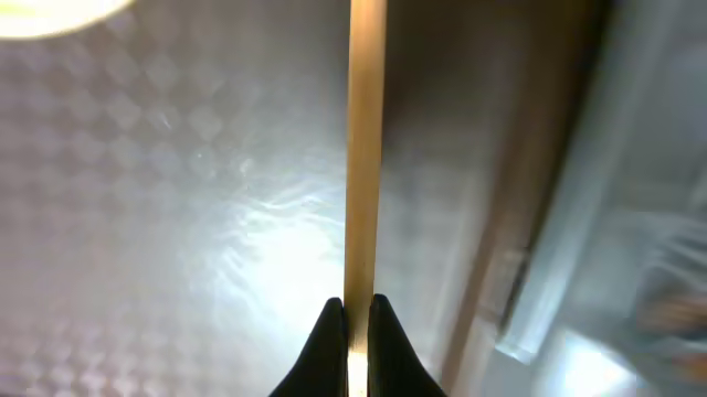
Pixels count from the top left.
Quick one: depth of the spot at (136,234)? Answer in a sentence. In this image, the depth of the spot at (136,234) is roughly 171 mm.
What's the camera depth reading for the chopstick? Answer in a sentence. Measured from the camera, the chopstick is 87 mm away.
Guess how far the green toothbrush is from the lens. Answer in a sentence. There isn't a green toothbrush in this view.
